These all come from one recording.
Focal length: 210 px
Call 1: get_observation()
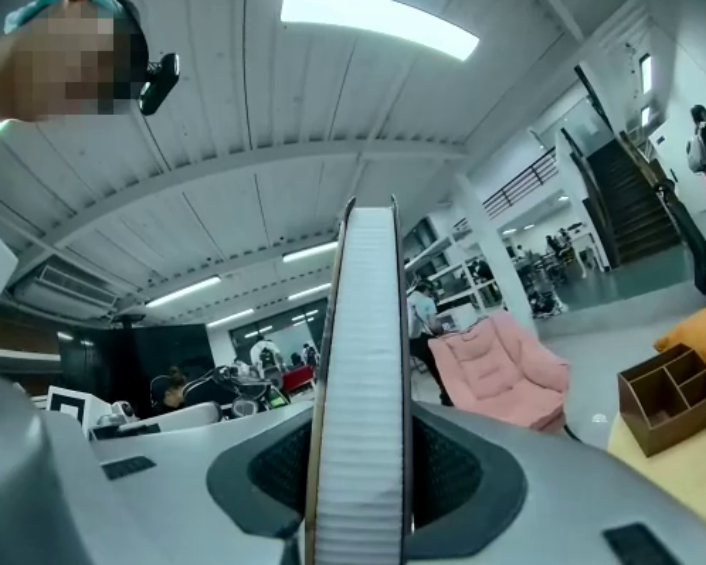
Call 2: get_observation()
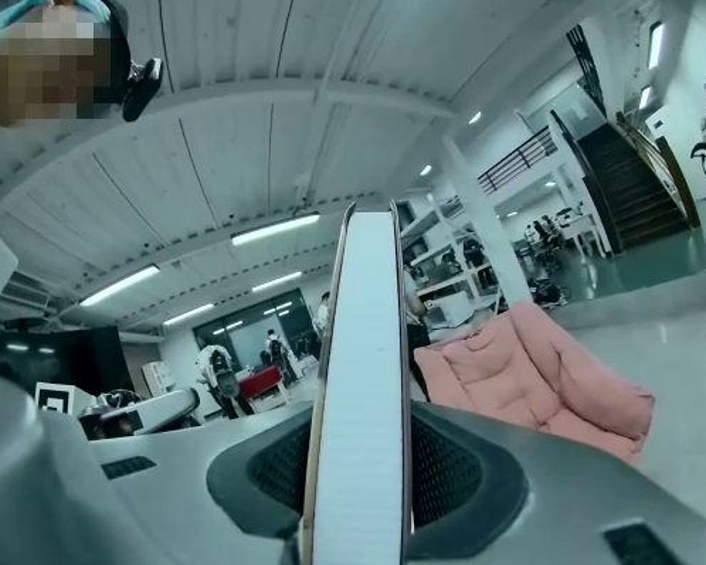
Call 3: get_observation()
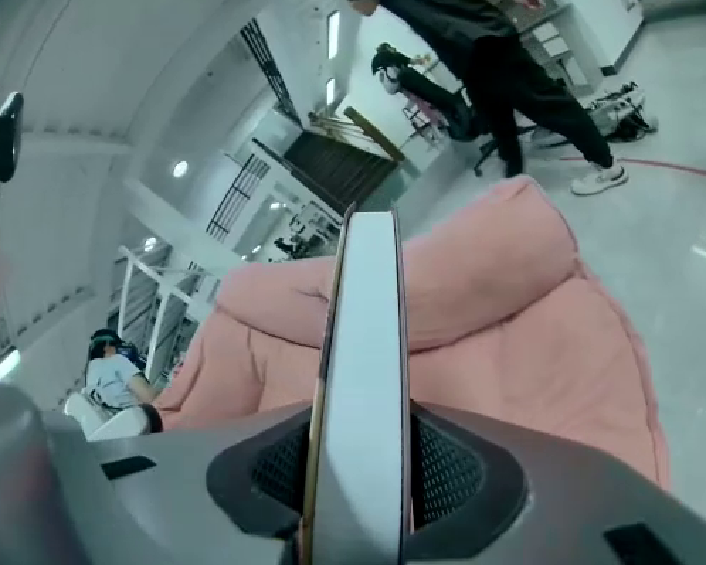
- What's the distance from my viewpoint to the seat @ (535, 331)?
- 22 cm.
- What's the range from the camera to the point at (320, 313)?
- 44 cm.
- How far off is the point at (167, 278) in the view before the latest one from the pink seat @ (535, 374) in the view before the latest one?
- 472 cm.
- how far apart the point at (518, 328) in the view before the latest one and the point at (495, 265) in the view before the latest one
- 171 cm.
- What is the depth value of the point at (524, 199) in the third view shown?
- 22 cm.
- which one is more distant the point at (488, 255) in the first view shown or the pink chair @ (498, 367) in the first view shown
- The point at (488, 255) in the first view shown.
